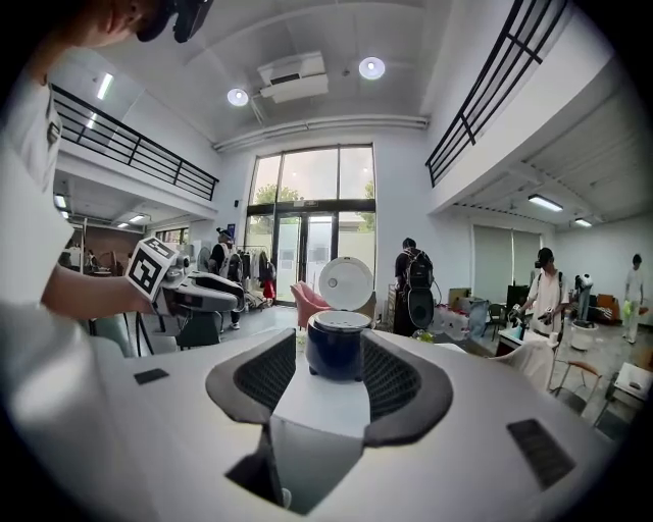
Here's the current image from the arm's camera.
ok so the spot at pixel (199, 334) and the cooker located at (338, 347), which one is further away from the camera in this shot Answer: spot at pixel (199, 334)
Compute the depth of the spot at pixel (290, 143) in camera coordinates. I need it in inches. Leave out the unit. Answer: 152.4
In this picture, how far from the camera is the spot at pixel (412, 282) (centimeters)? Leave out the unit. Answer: 169.6
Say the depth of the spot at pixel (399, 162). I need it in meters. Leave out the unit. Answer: 3.248
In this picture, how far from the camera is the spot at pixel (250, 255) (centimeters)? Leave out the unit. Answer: 353.5
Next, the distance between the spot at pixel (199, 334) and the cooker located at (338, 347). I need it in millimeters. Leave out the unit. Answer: 1314
